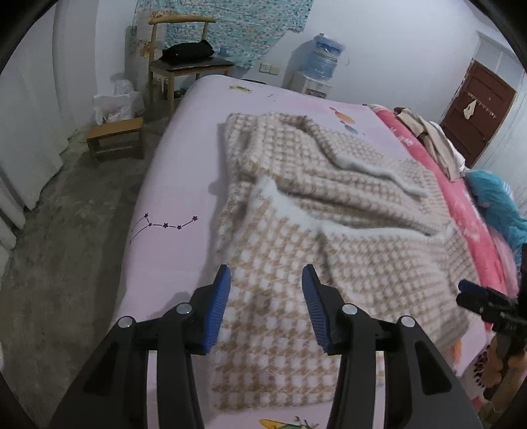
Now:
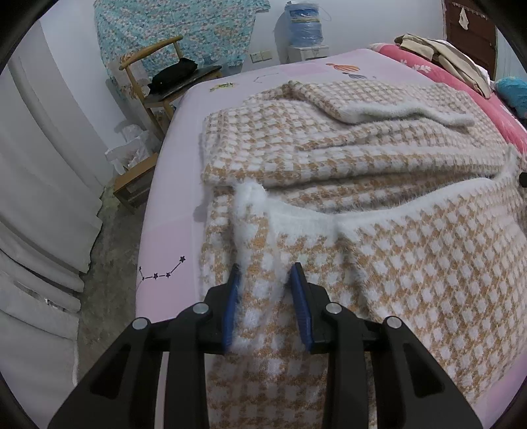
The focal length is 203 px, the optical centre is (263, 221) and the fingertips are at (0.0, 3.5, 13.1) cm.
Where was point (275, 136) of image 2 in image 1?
[290, 155]
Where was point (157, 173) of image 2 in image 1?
[171, 142]
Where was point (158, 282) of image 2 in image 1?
[167, 231]
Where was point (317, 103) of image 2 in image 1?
[320, 142]
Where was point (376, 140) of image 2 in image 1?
[353, 184]
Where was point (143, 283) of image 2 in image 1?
[149, 229]
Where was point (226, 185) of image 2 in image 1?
[252, 175]
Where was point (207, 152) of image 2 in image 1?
[229, 143]
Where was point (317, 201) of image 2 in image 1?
[308, 209]
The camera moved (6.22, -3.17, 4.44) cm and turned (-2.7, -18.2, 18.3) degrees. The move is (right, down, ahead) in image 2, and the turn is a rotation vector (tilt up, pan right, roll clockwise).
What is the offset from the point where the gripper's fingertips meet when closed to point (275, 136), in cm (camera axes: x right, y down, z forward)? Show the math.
In image 1: (290, 155)
Lens distortion: small
With the camera's turn undone = (290, 155) rotated by (2.7, 18.2, -18.3) degrees = (334, 122)
Parallax in x = 334 - 275 = 59 px
Pixels from centre = 334 - 263 = 71 px
Depth = (focal length * move right - pixels from centre * move ahead) / parallax = (203 * 6.22 - 71 * 4.44) / 59 = (1262.66 - 315.24) / 59 = 947.42 / 59 = 16.1 cm
Right of the camera ~ 1.0 cm
Down from the camera ~ -7.1 cm
Offset = (right, down, depth) - fingertips = (1.0, -7.1, 16.1) - (0.0, 3.5, 13.1) = (1.0, -10.6, 3.0) cm
Is that point where the fingertips would close? no
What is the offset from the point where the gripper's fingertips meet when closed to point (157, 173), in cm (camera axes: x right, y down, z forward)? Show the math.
In image 1: (171, 142)
Lens distortion: significant, but it mostly cancels in the depth
With the camera's turn undone = (171, 142) rotated by (2.7, 18.2, -18.3) degrees = (220, 160)
Parallax in x = 220 - 157 = 63 px
Pixels from centre = 220 - 263 = -43 px
Depth = (focal length * move right - pixels from centre * move ahead) / parallax = (203 * 6.22 - (-43) * 4.44) / 63 = (1262.66 - (-190.92)) / 63 = 1453.58 / 63 = 23.1 cm
Right of the camera ~ -13.6 cm
Down from the camera ~ -6.2 cm
Offset = (right, down, depth) - fingertips = (-13.6, -6.2, 23.1) - (0.0, 3.5, 13.1) = (-13.6, -9.7, 10.0) cm
Is that point where the fingertips would close? no
